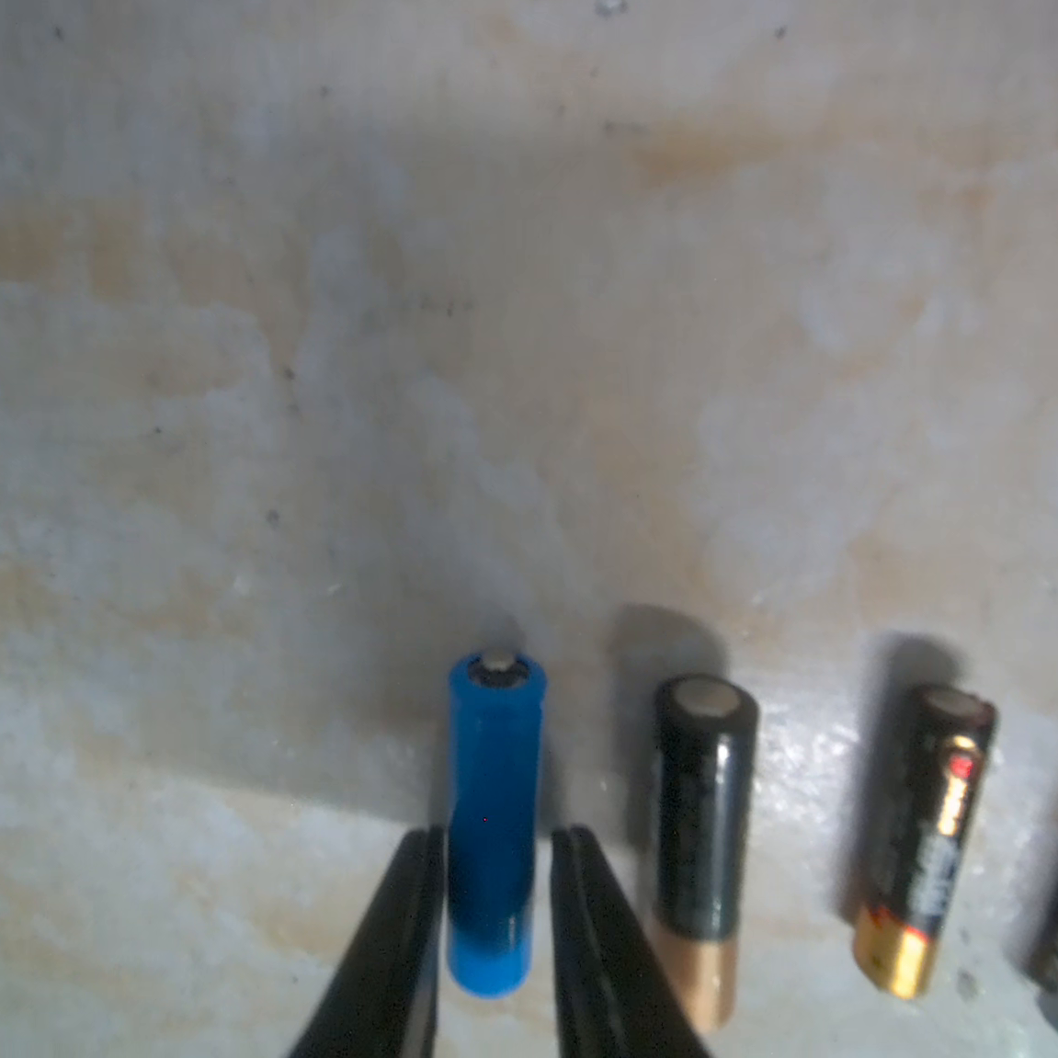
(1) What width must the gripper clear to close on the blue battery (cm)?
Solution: 1.3 cm
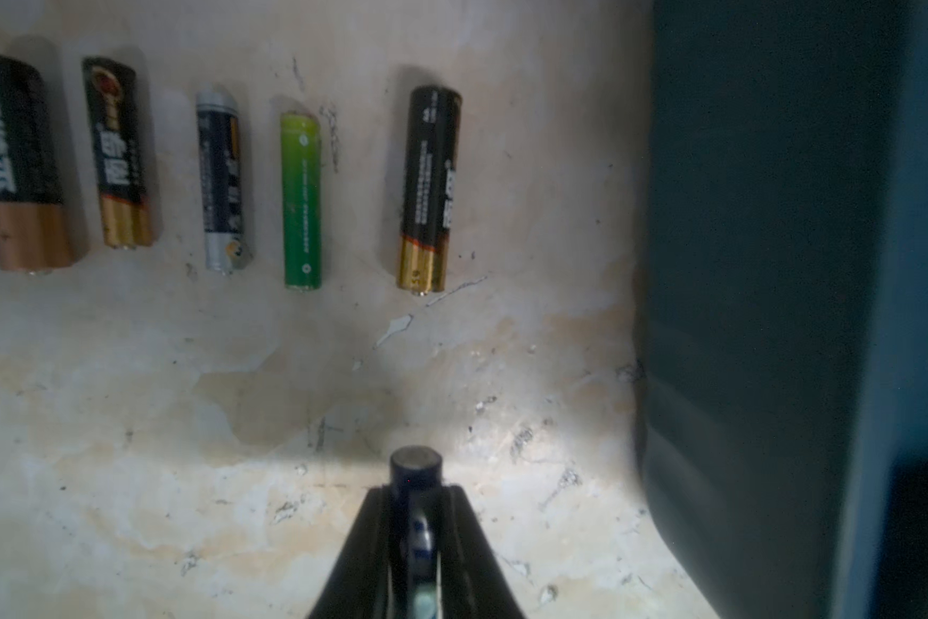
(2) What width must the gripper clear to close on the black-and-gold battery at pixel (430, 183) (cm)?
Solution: 1.3 cm
